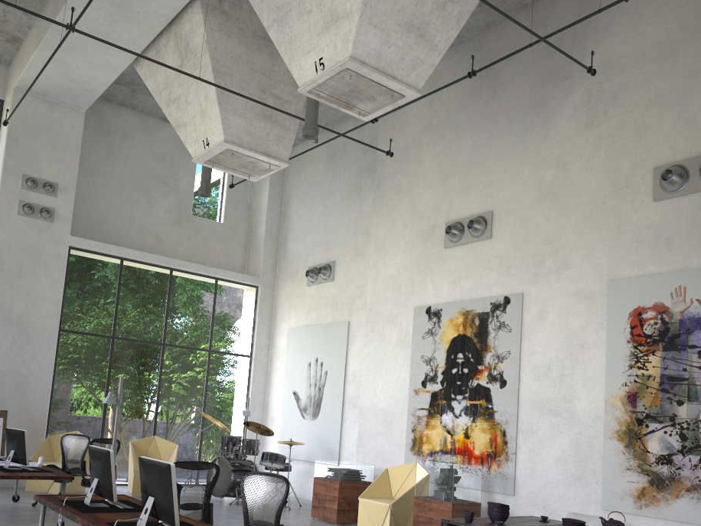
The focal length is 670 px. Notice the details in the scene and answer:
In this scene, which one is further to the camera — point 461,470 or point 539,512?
point 461,470

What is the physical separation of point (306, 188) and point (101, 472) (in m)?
11.3

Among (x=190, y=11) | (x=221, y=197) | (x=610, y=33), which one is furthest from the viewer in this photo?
(x=221, y=197)

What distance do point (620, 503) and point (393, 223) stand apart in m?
6.60

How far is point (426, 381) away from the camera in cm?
1138

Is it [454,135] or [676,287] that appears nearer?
[676,287]

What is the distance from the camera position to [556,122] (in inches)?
412

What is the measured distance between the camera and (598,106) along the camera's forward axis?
392 inches

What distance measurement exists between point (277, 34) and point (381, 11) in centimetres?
176

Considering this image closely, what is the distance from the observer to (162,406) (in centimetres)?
6106

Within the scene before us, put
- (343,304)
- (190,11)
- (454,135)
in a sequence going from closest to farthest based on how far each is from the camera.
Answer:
(190,11) < (454,135) < (343,304)

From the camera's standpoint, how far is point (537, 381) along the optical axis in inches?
380

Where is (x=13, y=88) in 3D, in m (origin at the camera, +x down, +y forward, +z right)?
(-3.43, 13.76, -6.69)

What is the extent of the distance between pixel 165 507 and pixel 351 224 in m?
10.4

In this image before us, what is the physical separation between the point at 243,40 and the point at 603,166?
5.78 meters

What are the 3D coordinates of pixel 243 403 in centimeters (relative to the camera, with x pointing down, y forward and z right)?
(751, 3529, -572)

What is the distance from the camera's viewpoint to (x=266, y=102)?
11134 mm

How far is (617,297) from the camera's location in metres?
8.98

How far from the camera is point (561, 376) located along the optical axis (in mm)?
9368

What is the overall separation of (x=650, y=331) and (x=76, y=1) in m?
9.65

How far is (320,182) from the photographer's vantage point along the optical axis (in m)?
16.2

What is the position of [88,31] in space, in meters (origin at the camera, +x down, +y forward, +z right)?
(-3.81, 11.62, -4.34)

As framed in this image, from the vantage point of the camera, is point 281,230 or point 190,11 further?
point 281,230
